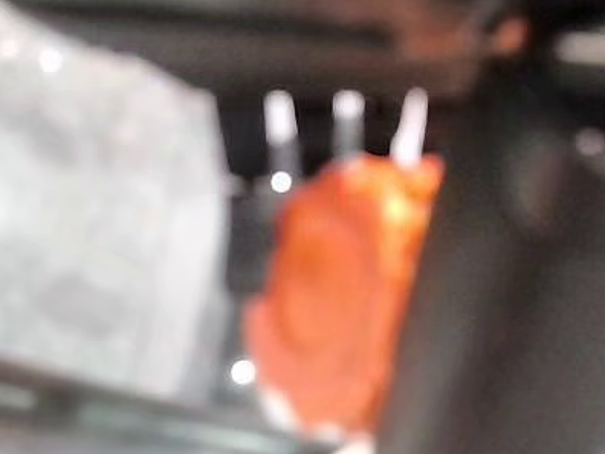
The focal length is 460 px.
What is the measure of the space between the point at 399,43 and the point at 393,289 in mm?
74

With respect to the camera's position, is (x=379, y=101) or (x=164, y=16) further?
(x=379, y=101)

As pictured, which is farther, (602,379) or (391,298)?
(391,298)

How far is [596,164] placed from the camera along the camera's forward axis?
43 millimetres

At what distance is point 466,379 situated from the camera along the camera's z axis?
0.061 m

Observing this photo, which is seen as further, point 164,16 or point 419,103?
point 419,103

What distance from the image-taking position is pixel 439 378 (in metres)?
0.065

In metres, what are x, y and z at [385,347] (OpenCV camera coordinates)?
(0.021, 0.031, 0.117)

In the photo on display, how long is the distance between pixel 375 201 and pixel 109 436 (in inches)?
8.74

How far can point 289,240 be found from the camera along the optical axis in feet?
0.460

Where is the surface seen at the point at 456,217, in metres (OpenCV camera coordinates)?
(0.020, -0.001, 0.059)

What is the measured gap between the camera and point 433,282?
6.4cm

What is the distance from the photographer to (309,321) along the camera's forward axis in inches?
5.28

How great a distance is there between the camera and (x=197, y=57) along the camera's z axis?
0.063m

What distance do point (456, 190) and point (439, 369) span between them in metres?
0.026

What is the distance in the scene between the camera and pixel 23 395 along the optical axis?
0.243 meters

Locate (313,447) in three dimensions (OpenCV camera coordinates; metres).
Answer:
(0.010, 0.176, 0.367)

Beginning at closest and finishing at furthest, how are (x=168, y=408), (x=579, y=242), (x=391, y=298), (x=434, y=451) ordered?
1. (x=579, y=242)
2. (x=434, y=451)
3. (x=391, y=298)
4. (x=168, y=408)

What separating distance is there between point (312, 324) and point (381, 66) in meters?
0.088

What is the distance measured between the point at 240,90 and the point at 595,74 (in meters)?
0.052

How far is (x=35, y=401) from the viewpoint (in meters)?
0.246

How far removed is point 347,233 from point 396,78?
0.066 m

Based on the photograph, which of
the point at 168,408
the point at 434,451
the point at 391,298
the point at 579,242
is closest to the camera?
the point at 579,242
